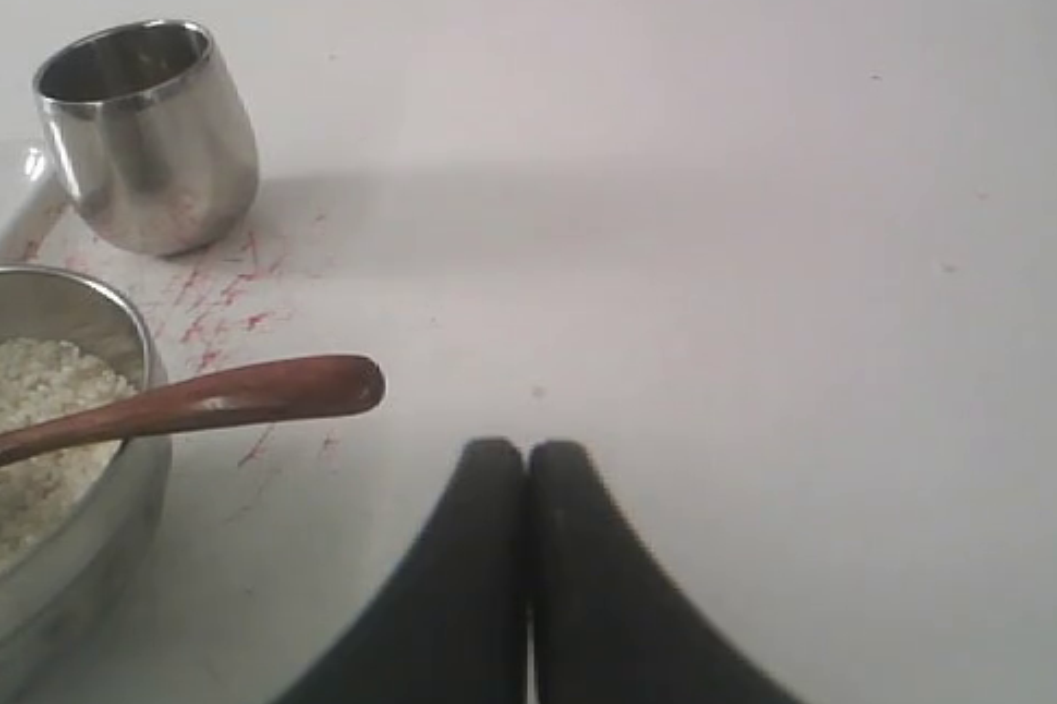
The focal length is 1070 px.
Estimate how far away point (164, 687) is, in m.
0.292
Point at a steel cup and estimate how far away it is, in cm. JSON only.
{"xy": [149, 138], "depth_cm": 40.6}
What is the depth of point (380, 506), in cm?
33.4
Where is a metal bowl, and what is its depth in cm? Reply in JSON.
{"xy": [81, 519], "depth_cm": 25.2}
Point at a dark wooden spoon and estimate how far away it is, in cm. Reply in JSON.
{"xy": [147, 406], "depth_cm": 26.6}
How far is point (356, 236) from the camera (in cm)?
45.4
